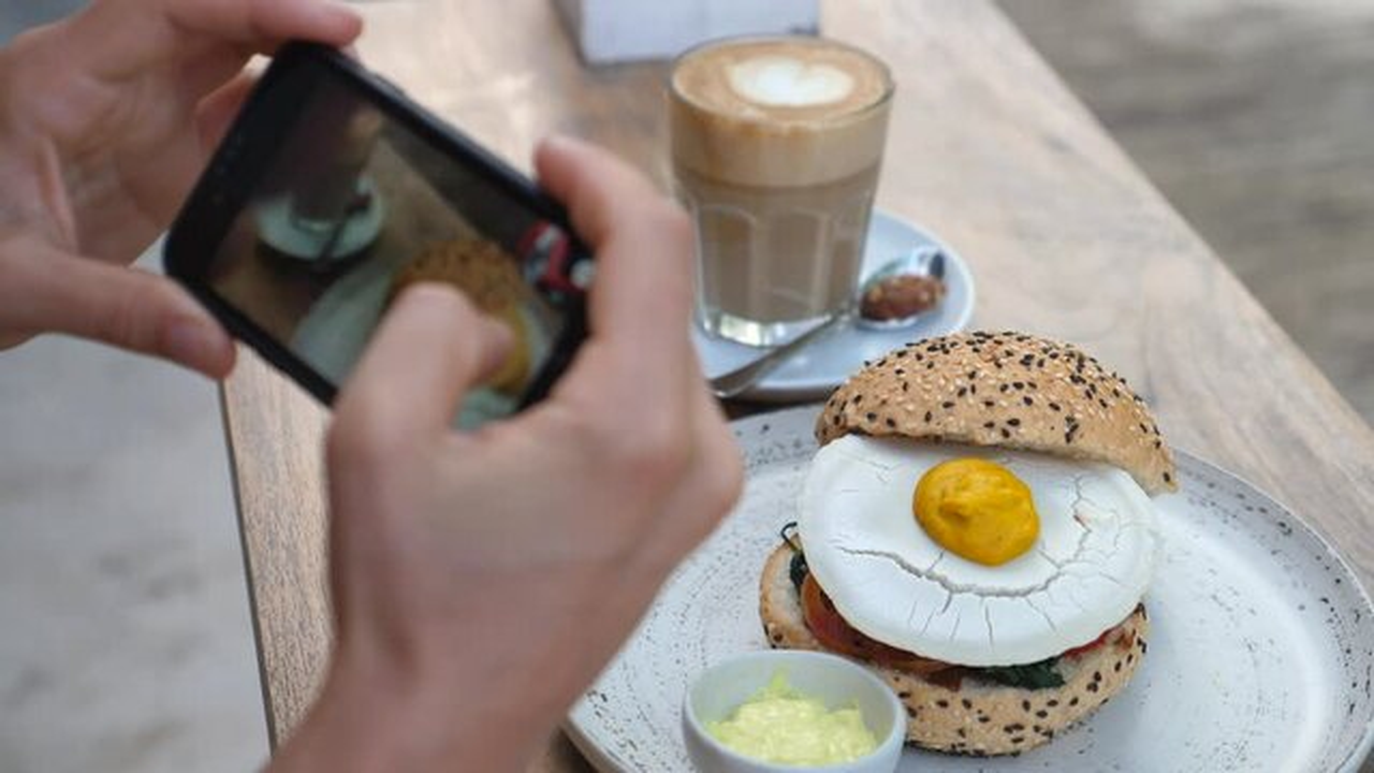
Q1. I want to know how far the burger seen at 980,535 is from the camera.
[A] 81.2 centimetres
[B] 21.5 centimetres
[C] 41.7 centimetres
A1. A

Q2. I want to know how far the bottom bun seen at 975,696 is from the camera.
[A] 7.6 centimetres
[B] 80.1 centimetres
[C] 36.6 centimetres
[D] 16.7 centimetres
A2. B

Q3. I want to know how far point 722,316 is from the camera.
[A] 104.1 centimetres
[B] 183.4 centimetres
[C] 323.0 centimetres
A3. A

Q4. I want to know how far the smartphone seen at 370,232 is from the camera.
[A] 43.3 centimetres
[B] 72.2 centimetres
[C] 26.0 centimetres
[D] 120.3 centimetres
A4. B

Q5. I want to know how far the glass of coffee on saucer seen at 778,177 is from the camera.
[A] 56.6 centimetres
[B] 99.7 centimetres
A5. B

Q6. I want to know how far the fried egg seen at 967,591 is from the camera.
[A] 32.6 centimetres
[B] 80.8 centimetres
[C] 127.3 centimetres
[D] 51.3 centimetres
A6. B

